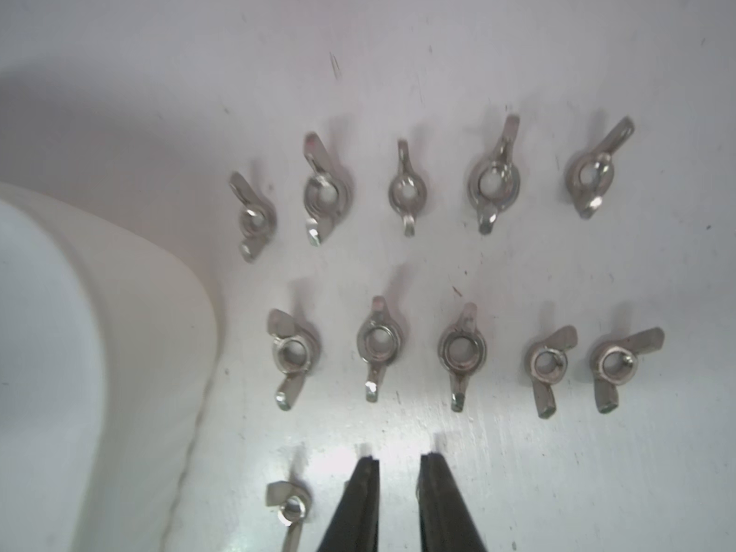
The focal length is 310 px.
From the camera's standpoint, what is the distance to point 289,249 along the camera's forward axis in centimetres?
14.2

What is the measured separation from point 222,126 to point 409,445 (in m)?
0.158

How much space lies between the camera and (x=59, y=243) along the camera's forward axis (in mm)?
83

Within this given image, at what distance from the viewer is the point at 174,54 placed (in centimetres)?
14.5

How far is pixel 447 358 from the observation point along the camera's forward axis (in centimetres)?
13.0

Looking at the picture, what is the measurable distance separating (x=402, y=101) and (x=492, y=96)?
0.037m

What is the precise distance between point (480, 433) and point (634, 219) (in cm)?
10.3

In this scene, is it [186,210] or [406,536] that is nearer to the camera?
[406,536]

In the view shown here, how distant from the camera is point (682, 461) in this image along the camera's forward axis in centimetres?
12.7

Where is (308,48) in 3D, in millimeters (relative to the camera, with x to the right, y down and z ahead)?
(-26, -92, 138)

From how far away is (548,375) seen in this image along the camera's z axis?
12.9cm

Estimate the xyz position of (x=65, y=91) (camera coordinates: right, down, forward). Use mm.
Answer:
(-145, -82, 151)

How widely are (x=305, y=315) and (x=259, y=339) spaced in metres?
0.025

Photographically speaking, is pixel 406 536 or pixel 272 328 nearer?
pixel 406 536

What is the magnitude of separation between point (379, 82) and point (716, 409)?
186mm

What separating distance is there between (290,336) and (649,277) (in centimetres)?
14.9

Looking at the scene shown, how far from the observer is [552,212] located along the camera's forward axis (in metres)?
0.129

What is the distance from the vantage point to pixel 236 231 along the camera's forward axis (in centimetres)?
14.4

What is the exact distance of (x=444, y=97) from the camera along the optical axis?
0.434 ft

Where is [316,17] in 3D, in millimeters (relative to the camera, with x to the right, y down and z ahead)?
(-22, -104, 137)

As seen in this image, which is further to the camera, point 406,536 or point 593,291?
point 593,291
